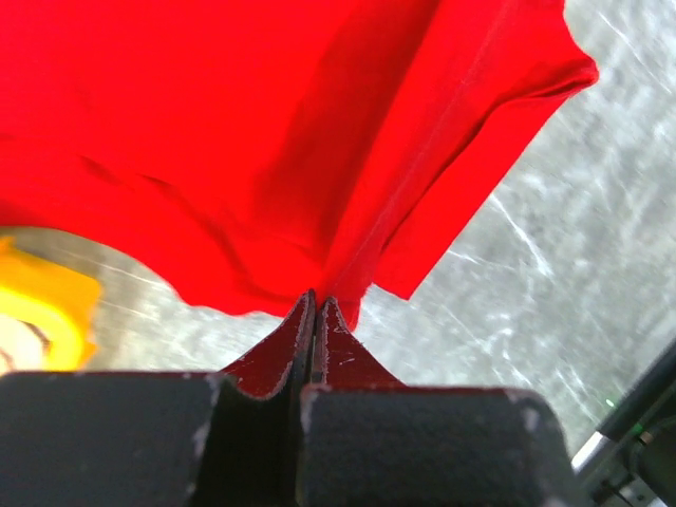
How far is the surface at (534, 296) from me, looking through this camera? -> Looks like 270mm.
How far is the surface at (654, 223) from me, looking through this camera? -> Looks like 260mm.
How far is the surface at (470, 293) from me, looking through this camera? -> Looks like 265mm.
How far is the surface at (241, 303) from me, looking through this camera? -> Looks like 247mm.
How far is the surface at (525, 248) from me, looking through this camera? -> Looks like 258mm.
How far is the surface at (570, 192) from me, looking through this camera? -> Looks like 248mm.
Compute the depth of the surface at (205, 135) in camera coordinates. -> Estimated at 215mm.
